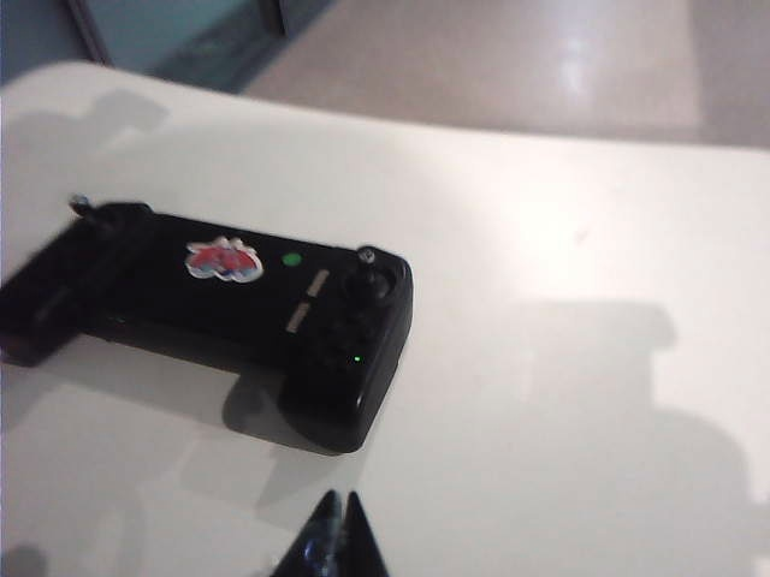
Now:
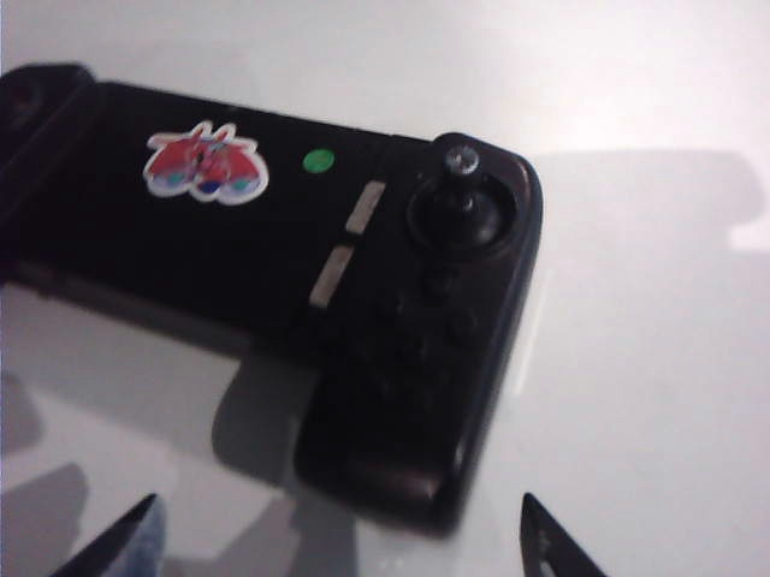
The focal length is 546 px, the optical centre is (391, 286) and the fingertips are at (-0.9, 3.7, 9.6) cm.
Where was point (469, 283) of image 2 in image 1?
[370, 314]
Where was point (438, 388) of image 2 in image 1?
[353, 362]
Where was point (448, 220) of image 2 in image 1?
[361, 286]
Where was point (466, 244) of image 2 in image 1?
[371, 298]
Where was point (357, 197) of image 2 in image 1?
[313, 278]
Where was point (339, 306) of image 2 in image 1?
[303, 330]
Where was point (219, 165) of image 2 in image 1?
[233, 261]
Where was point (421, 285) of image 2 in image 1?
[346, 316]
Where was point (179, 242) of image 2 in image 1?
[210, 301]
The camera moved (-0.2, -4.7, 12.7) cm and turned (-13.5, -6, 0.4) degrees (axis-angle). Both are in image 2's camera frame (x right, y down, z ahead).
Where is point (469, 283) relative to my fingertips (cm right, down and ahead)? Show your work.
Match in image 1: (370, 314)
Lens distortion: small
Corrected for the turn = (370, 314) rotated by (13.5, 6, -0.4) degrees = (427, 184)
Parallax in y = 184 - 283 = -99 px
Pixels from centre = 184 - 286 = -102 px
Depth = (focal length × move down - pixels from centre × move ahead) / parallax = (546 × (-4.7) - (-102) × 12.7) / (-99) = (-2566.2 - (-1295.4)) / (-99) = -1270.8 / (-99) = 12.8 cm
Right of the camera = (x - centre x) × depth / focal length = (469 - 391) × 12.8 / 546 = 1.8 cm
Down from the camera = (y - centre y) × depth / focal length = (283 - 286) × 12.8 / 546 = -0.1 cm
Offset = (right, down, depth) - fingertips = (1.8, -0.1, 12.8) - (-0.9, 3.7, 9.6) = (2.7, -3.8, 3.2) cm
Is that point where the fingertips would close? no
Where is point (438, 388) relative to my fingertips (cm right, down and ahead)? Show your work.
Match in image 1: (353, 362)
Lens distortion: small
Corrected for the turn = (353, 362) rotated by (13.5, 6, -0.4) degrees = (411, 233)
Parallax in y = 233 - 388 = -155 px
Pixels from centre = 233 - 286 = -53 px
Depth = (focal length × move down - pixels from centre × move ahead) / parallax = (546 × (-4.7) - (-53) × 12.7) / (-155) = (-2566.2 - (-673.1)) / (-155) = -1893.1 / (-155) = 12.2 cm
Right of the camera = (x - centre x) × depth / focal length = (438 - 391) × 12.2 / 546 = 1.1 cm
Down from the camera = (y - centre y) × depth / focal length = (388 - 286) × 12.2 / 546 = 2.3 cm
Offset = (right, down, depth) - fingertips = (1.1, 2.3, 12.2) - (-0.9, 3.7, 9.6) = (2.0, -1.4, 2.6) cm
Is that point where the fingertips would close? no
